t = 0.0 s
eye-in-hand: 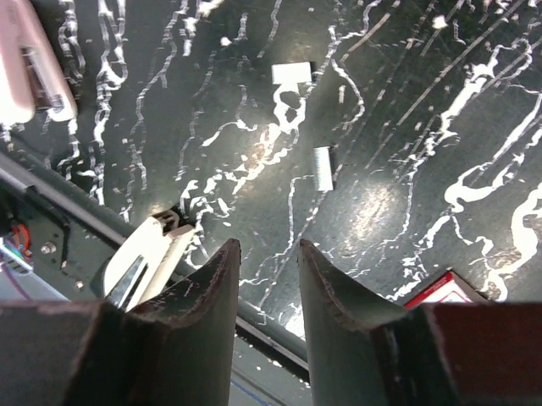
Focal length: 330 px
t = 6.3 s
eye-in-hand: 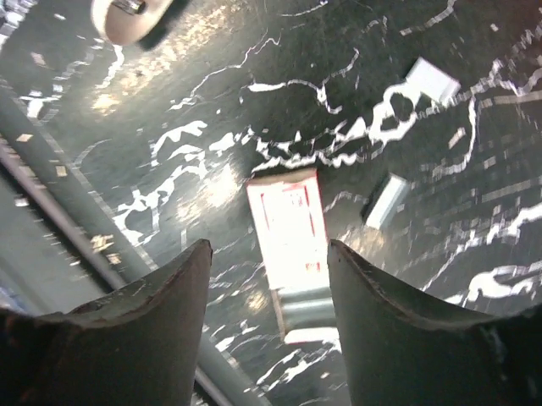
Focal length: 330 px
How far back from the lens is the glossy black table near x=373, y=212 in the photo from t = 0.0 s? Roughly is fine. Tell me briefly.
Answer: Estimated at 0.23 m.
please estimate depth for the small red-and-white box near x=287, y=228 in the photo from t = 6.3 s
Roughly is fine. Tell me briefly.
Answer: Somewhere near 0.19 m.
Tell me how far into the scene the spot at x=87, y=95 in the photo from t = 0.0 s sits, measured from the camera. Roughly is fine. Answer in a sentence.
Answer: Its depth is about 0.30 m.
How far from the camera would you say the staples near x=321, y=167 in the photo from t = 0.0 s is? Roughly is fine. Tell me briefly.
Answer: Close to 0.24 m.
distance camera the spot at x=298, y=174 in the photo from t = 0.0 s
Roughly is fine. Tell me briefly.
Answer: Roughly 0.25 m.
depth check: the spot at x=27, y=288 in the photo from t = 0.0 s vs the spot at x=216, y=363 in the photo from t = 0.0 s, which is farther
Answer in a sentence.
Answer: That would be the spot at x=27, y=288 in the photo from t = 0.0 s.
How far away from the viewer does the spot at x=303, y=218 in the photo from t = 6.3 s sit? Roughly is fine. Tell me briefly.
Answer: About 0.19 m.
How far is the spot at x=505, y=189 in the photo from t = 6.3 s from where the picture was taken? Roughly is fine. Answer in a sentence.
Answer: I'd estimate 0.19 m.
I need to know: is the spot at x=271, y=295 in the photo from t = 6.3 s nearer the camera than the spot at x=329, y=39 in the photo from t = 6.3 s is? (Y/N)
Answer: N
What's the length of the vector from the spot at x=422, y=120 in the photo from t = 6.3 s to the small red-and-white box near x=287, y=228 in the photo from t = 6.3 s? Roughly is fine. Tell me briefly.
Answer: Roughly 0.09 m.
